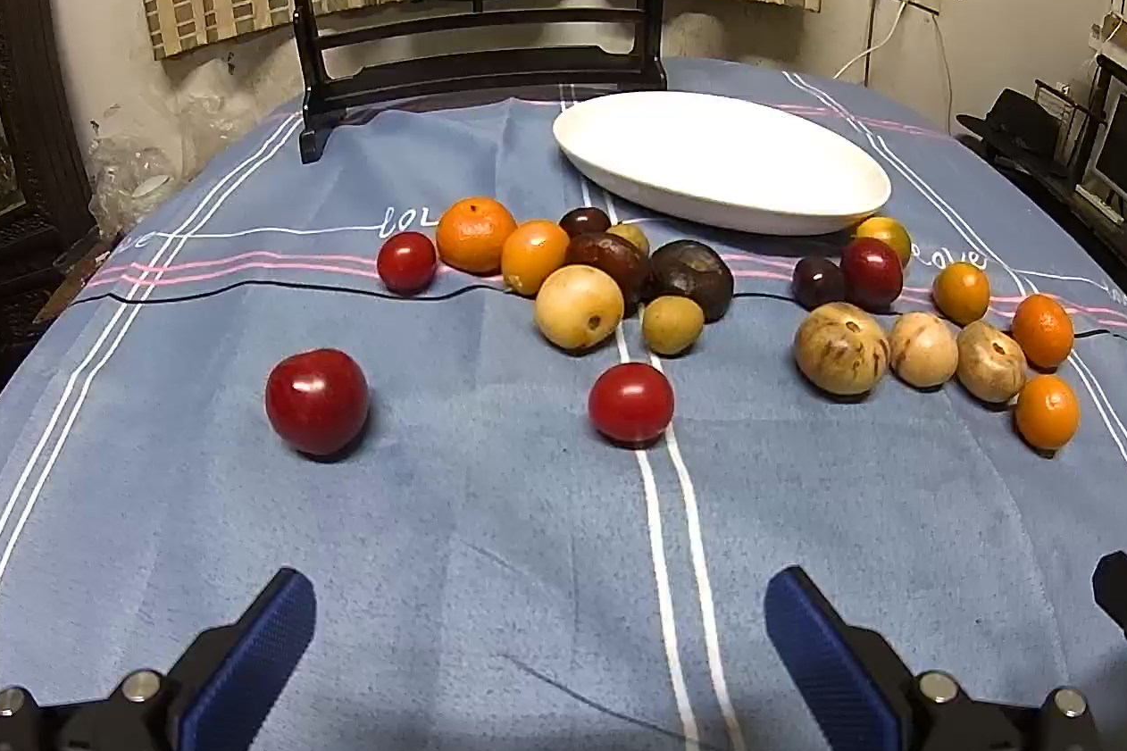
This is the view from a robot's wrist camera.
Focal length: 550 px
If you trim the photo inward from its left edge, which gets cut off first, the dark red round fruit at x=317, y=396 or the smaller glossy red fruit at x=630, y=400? the dark red round fruit
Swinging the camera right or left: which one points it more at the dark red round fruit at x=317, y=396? left
